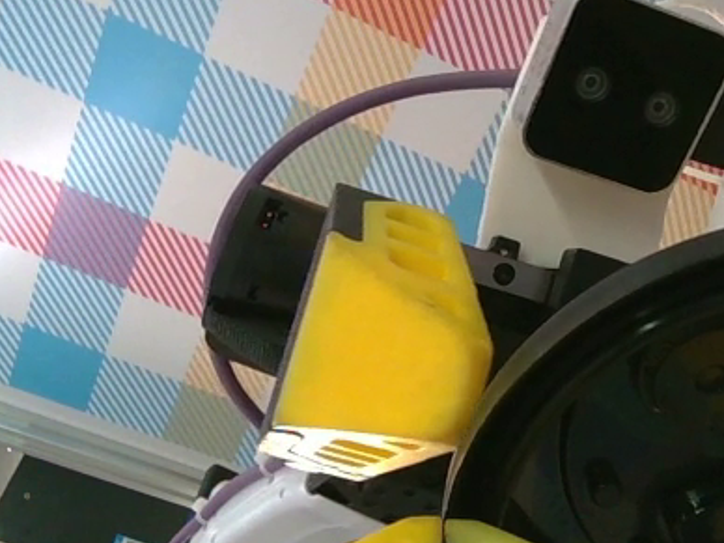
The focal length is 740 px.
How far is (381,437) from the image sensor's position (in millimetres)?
111

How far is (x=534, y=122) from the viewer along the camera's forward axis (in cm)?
18.0

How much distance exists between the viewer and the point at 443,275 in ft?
0.41

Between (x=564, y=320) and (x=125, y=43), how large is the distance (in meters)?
0.66

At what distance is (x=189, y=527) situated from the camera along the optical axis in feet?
1.50

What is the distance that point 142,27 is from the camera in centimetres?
66.5

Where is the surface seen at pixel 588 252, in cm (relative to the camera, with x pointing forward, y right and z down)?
(17.6, 5.6, -0.5)

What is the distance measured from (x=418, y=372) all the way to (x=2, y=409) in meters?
0.85

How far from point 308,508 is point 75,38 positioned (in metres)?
0.51

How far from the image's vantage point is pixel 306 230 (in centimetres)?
24.9

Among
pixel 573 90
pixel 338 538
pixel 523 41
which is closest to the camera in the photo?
pixel 573 90

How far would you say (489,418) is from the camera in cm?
9.6

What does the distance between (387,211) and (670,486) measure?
0.07 meters

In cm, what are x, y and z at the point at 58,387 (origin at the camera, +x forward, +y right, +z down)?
(83.4, -33.0, 12.7)

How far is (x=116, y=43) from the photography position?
26.46 inches

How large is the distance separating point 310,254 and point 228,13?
0.47 metres

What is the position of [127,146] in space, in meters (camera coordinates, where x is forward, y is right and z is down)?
(0.712, -0.218, -0.117)

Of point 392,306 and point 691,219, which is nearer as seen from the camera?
point 392,306

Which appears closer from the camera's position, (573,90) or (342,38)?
(573,90)

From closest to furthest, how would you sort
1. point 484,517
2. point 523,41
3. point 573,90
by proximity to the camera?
point 484,517 → point 573,90 → point 523,41

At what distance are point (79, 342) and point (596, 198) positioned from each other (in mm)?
723

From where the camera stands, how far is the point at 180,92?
686 millimetres

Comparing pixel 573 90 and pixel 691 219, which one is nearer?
pixel 573 90
